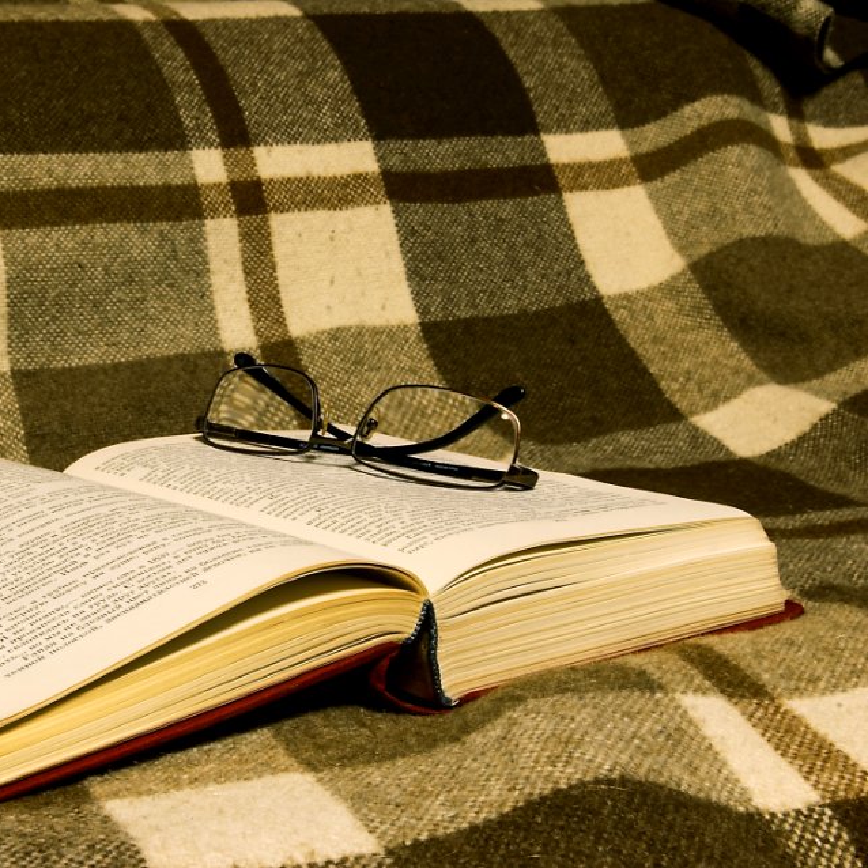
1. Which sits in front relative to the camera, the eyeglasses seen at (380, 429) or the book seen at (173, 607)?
Going with the book.
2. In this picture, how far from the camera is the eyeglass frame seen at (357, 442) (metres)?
Close to 0.835 metres.
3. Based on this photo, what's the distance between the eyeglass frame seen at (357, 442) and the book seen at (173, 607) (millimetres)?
~219 millimetres
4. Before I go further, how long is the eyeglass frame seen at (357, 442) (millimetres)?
I'd put the eyeglass frame seen at (357, 442) at 139 millimetres.
